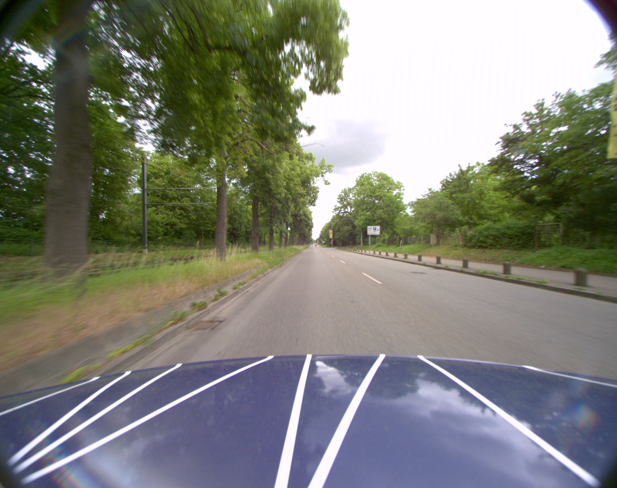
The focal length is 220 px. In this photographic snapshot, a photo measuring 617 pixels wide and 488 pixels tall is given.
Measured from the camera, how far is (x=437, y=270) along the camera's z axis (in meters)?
13.1

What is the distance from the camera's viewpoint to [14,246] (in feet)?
45.6

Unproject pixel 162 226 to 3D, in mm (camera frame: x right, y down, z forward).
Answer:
(-18859, -2519, 27748)

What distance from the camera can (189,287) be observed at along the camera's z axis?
609 centimetres

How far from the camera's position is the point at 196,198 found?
3303 cm

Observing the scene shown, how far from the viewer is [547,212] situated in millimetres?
14003

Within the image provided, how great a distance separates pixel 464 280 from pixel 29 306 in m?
12.9

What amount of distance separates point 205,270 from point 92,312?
362 centimetres

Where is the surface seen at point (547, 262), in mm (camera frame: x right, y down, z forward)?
(11964, 824, 10913)

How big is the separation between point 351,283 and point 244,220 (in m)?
52.3

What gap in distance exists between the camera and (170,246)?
28.1m

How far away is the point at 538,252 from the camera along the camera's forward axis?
1180cm

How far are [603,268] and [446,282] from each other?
6312 millimetres

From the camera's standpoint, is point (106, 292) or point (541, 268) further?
point (541, 268)

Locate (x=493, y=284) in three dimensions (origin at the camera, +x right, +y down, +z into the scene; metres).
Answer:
(7.25, 1.50, 8.56)

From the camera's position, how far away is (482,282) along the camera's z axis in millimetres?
8877

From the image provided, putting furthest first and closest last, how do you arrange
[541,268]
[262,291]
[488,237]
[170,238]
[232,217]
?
[232,217]
[170,238]
[488,237]
[541,268]
[262,291]

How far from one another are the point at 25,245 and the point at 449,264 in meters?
28.5

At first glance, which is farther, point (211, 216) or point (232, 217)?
point (232, 217)

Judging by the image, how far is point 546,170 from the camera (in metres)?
14.7

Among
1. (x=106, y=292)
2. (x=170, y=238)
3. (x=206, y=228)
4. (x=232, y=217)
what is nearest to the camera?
(x=106, y=292)

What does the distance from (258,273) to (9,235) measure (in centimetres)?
1694

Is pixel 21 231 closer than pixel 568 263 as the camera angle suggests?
No
